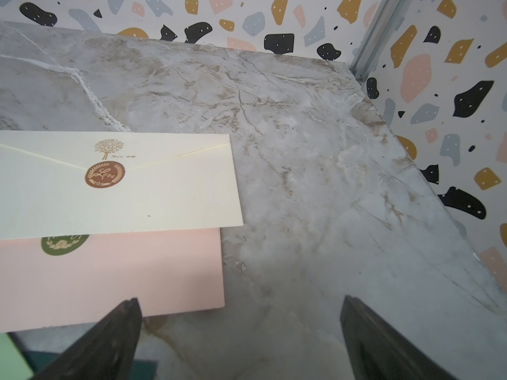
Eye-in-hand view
The Euclidean distance from the gripper fingertips to the cream envelope near x=36, y=183 is 19 centimeters.
The distance from the camera to the brown round seal sticker near x=106, y=173 is 18 centimeters.
The lateral and vertical move bringing the gripper in line with the brown round seal sticker near x=106, y=173 is 12 centimeters to the left and 2 centimeters up.
